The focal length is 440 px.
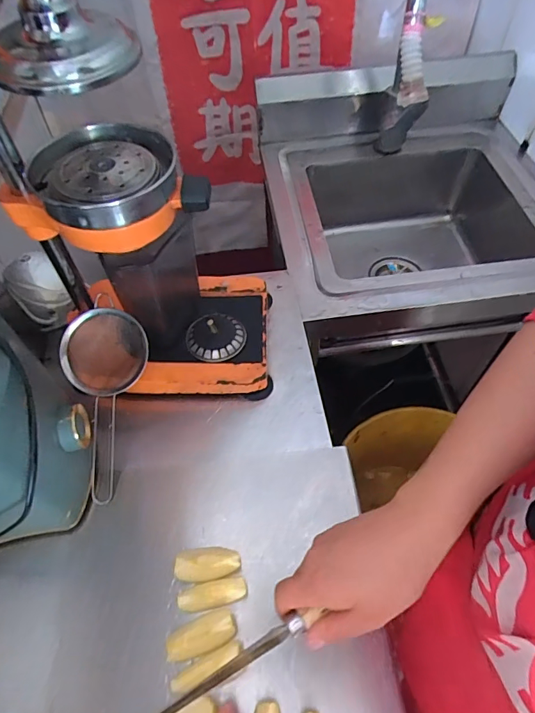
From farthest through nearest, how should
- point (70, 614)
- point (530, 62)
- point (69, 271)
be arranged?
point (530, 62), point (69, 271), point (70, 614)

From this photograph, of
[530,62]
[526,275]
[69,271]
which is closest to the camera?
[69,271]

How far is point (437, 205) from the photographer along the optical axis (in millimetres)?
981

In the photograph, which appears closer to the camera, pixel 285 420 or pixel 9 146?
pixel 9 146

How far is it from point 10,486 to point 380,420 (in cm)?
84.3

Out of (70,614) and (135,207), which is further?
(70,614)

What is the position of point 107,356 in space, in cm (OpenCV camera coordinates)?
(-19.4, 0.0, 53.5)

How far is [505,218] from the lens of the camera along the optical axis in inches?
39.14

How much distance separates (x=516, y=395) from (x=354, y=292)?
1.255ft

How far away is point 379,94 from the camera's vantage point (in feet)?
2.851

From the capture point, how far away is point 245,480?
0.484 m

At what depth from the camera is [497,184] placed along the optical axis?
939 mm

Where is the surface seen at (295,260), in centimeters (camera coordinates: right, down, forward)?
(4.4, -15.0, 69.0)

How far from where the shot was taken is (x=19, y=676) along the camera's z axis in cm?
39.6

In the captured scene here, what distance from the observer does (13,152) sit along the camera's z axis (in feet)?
1.241

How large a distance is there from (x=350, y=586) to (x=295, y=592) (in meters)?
0.043

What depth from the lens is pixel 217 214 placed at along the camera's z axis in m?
1.247

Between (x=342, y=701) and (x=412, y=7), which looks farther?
(x=412, y=7)

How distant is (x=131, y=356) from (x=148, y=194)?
229 mm

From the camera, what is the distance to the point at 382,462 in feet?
4.072

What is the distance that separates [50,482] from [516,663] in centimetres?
39.6

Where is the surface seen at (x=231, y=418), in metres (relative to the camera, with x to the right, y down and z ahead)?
(-0.044, 0.076, 0.533)

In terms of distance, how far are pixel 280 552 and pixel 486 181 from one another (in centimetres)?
88.0
